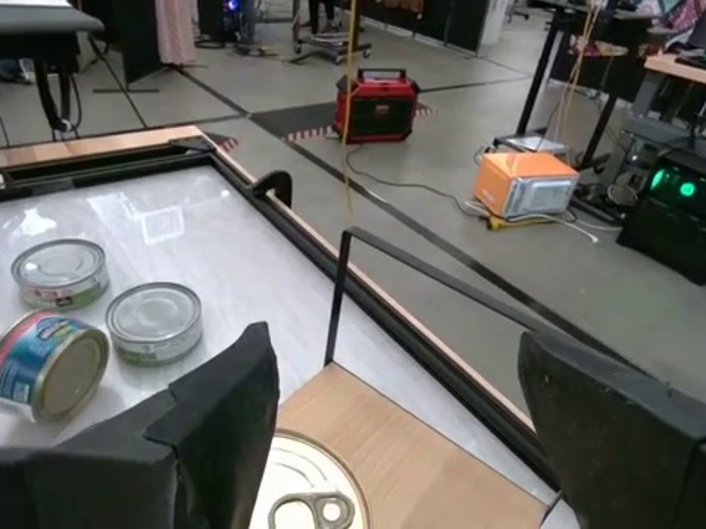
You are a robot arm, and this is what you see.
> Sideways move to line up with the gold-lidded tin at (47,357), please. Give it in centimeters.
22.7 centimeters left
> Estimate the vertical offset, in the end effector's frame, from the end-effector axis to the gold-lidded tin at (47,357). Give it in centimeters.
11.9 centimeters down
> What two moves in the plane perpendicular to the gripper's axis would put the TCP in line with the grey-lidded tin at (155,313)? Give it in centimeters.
20.4 centimeters left; 14.3 centimeters down
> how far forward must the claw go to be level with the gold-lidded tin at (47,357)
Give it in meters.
about 0.188 meters
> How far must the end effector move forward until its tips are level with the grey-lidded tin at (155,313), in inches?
about 12.1 inches
